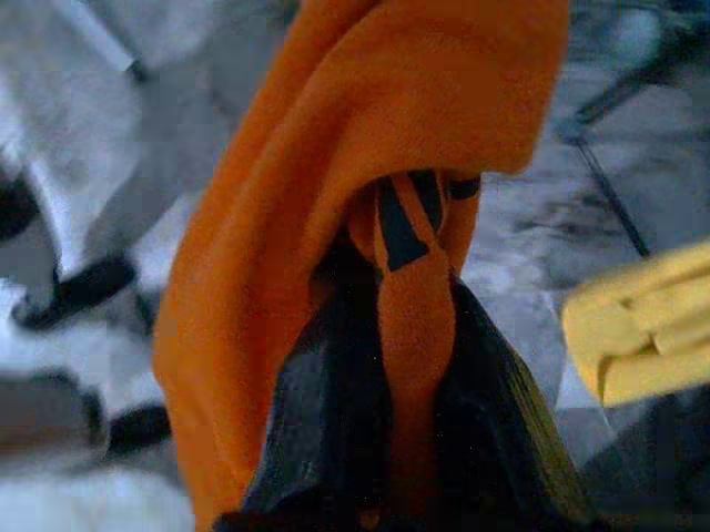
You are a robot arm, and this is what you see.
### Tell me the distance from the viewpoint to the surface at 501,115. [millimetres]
67

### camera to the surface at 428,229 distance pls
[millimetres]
64

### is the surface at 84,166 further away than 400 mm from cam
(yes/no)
yes

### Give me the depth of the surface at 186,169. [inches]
32.7

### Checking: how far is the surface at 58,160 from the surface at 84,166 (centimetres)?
4.6

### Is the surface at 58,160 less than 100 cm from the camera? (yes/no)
yes

